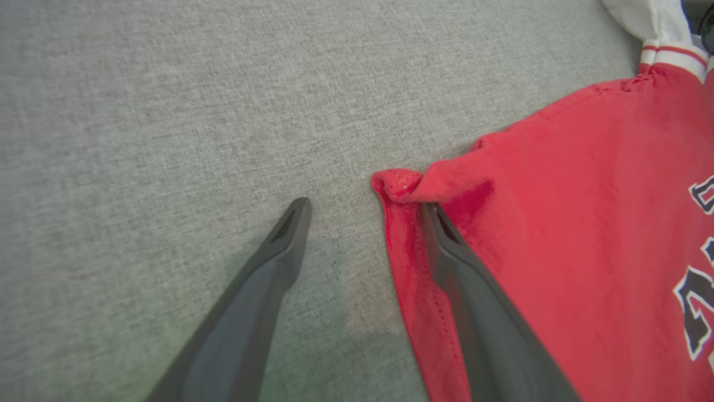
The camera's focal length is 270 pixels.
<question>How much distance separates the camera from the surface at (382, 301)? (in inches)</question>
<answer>4 inches.</answer>
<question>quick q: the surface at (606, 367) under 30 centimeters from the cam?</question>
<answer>Yes.</answer>
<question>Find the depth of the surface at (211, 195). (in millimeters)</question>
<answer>87 millimeters.</answer>
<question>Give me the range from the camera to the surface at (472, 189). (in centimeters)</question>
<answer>11 centimeters.</answer>
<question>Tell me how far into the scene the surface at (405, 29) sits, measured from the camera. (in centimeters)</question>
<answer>13 centimeters.</answer>
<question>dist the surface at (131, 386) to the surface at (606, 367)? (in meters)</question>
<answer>0.17 meters.</answer>
